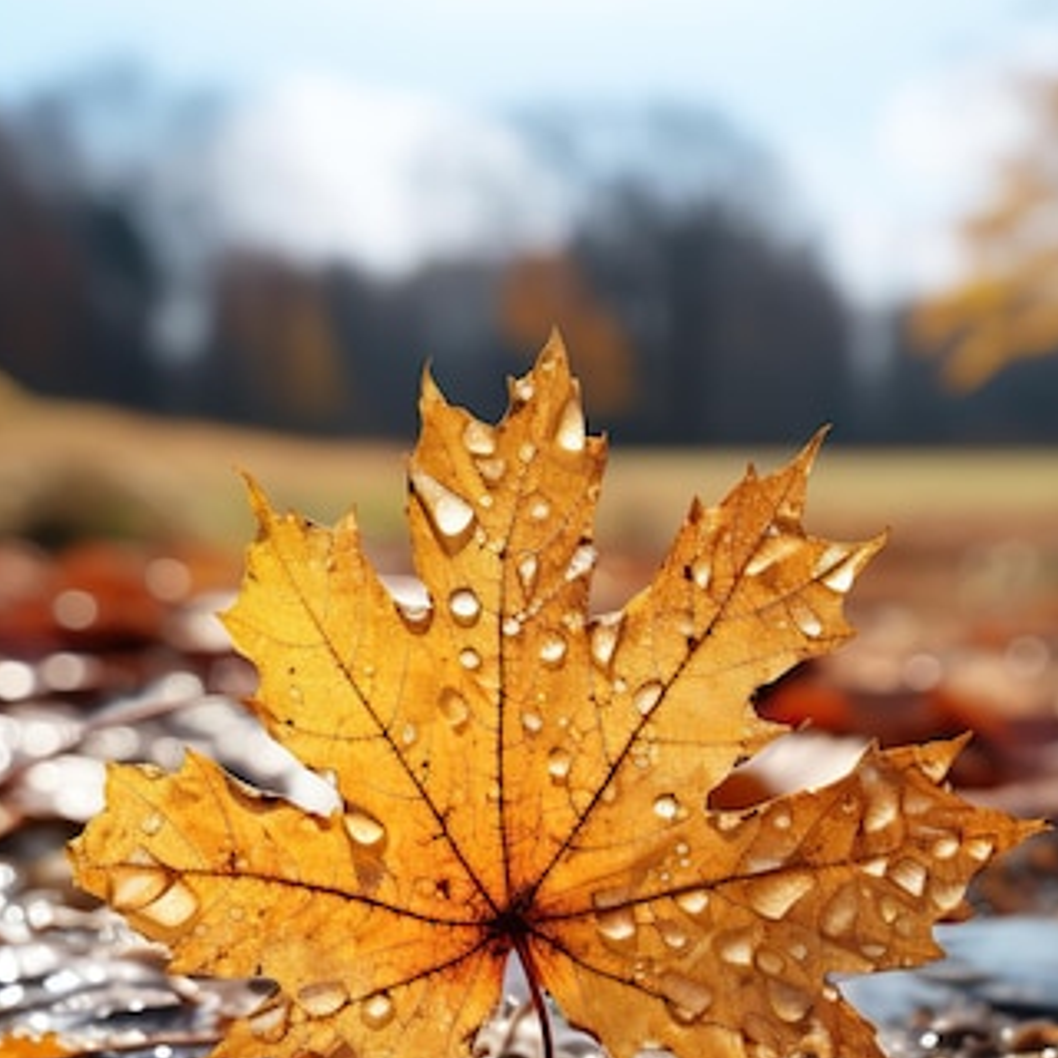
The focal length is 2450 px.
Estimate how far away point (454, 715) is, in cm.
24.9
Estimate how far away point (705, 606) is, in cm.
24.6
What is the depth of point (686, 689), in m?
0.247
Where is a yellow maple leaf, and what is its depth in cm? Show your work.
Location: (540, 778)
Edge pixels: (117, 765), (1036, 824)
Apparent size = sqrt((1036 - 117)^2 + (824 - 765)^2) = 921 px
Actual size ≈ 9.2 cm
Depth = focal length * actual size / apparent size = 2450 * 9.2 / 921 = 24.5 cm
